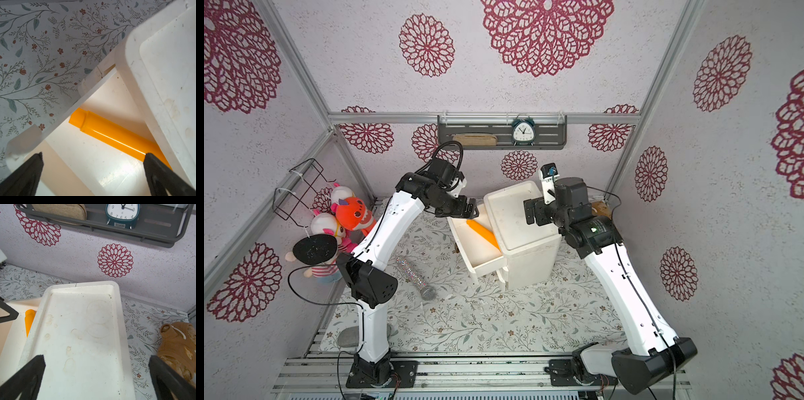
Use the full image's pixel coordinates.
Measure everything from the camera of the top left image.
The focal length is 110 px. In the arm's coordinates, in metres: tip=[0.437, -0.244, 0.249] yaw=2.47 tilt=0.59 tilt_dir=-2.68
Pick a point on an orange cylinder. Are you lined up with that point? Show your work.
Orange cylinder: pixel (113, 135)
Going straight down, the gripper lands at: (82, 134)
Offset right in the picture ≈ 0.042 m
Offset up in the picture ≈ 0.002 m
Picture right, in the arm's axes = (cos(yaw), sin(yaw)) = (cos(2.47), sin(2.47)) = (-0.783, 0.622)
Picture up, in the arm's axes = (-sin(yaw), cos(yaw)) = (-0.622, -0.783)
Move = offset right · picture right + offset up · picture up = 0.042 · (-0.783, 0.622) + 0.002 · (-0.622, -0.783) = (-0.034, 0.025) m
New position = tip + move = (0.437, -0.244) + (-0.034, 0.025) = (0.403, -0.219) m
Distance to move = √((-0.034)² + 0.025²) = 0.042 m
Lined up (within 0.02 m)? 0.042 ≥ 0.02, so no
